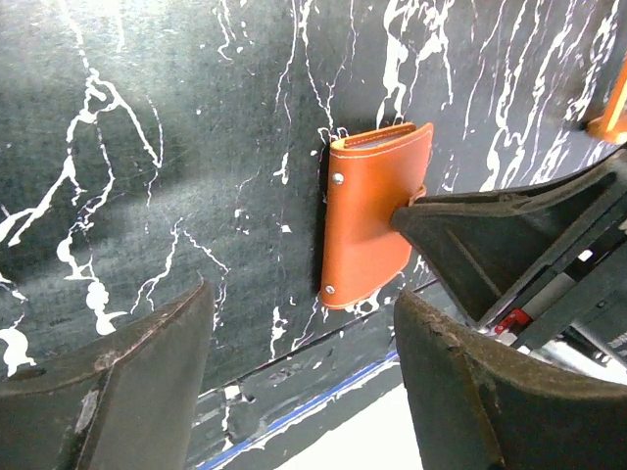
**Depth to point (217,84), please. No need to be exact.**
17 centimeters

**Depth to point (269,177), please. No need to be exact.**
21 centimeters

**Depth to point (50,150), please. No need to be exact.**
14 centimeters

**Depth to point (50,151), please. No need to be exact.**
14 centimeters

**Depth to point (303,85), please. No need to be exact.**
19 centimeters

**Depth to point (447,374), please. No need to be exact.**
9 centimeters

